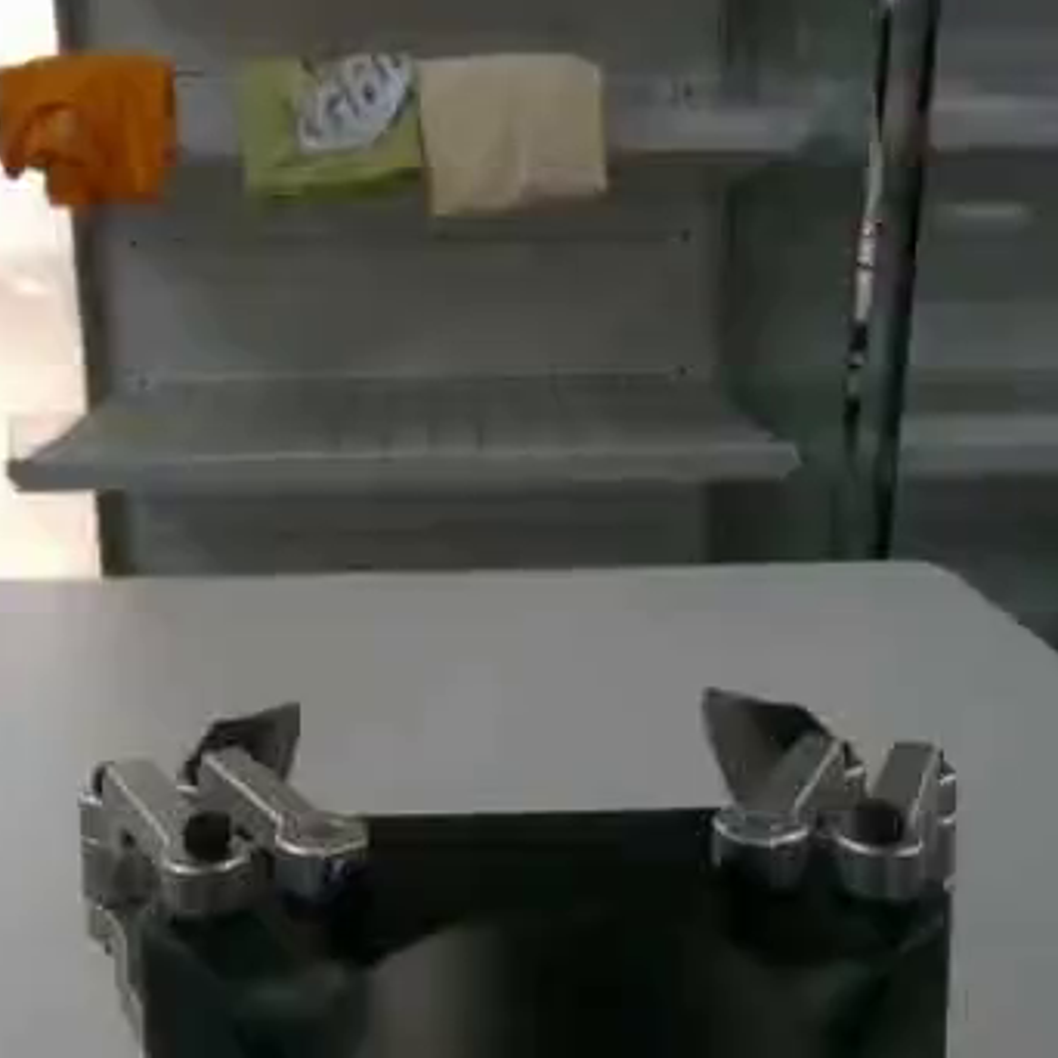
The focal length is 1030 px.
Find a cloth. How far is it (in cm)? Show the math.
Position in the image: (85, 106)
Edge pixels: (85, 54), (85, 205)
Apparent span = 205 - 54 = 151 px
True span ≈ 15.1 cm
Depth = focal length × true span / apparent span = 1030 × 15.1 / 151 = 103.0 cm
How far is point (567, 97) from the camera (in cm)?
106.5
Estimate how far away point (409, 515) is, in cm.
154.5
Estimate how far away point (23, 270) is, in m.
1.65
